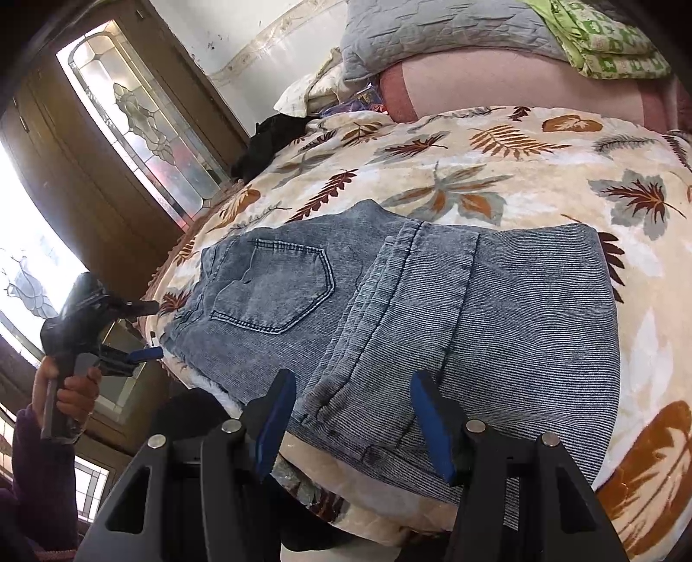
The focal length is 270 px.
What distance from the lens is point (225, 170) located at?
109.8 centimetres

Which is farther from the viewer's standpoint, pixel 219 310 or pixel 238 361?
pixel 219 310

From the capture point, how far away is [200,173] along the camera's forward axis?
99.9 centimetres

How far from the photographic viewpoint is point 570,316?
0.122 meters

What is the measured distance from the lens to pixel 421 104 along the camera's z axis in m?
0.517

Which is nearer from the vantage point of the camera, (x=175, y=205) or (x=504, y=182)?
(x=504, y=182)

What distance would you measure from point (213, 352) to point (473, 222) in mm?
287

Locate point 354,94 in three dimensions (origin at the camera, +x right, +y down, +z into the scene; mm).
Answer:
(10, -607, 586)

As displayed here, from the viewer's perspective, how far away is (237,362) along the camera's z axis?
0.718 ft

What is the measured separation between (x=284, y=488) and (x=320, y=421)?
10.1 centimetres

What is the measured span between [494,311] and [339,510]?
21.5cm

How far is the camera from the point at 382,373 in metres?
0.164

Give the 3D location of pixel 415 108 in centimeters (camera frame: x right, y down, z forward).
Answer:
(16.7, -50.6, 53.2)

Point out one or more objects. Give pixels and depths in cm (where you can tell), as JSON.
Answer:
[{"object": "grey quilted pillow", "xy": [432, 34]}, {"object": "dark purple sleeve", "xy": [41, 476]}, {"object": "leaded glass panel", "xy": [138, 117]}, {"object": "pink pillow", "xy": [497, 81]}, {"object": "dark black garment", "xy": [276, 134], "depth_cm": 73.0}, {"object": "green patterned cloth", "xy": [606, 47]}]

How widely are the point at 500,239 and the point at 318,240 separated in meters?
0.172

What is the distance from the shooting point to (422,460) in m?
0.121

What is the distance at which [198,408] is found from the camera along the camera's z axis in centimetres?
21.2

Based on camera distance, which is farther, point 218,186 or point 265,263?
point 218,186
